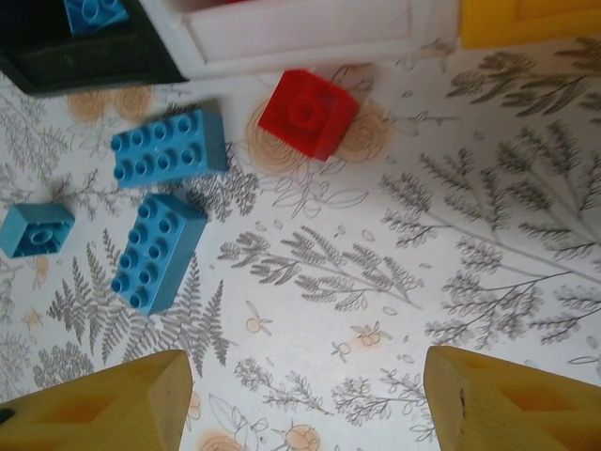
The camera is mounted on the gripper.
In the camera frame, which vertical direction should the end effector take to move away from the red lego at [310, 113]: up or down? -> Down.
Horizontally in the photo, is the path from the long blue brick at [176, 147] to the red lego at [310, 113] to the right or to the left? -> Right.
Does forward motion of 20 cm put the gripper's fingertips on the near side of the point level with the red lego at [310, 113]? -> No.
